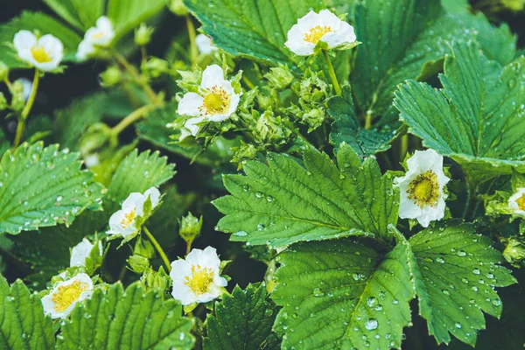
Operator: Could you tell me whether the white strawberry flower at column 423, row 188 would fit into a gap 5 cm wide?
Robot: Yes.
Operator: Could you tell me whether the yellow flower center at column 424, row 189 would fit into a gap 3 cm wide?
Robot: Yes.
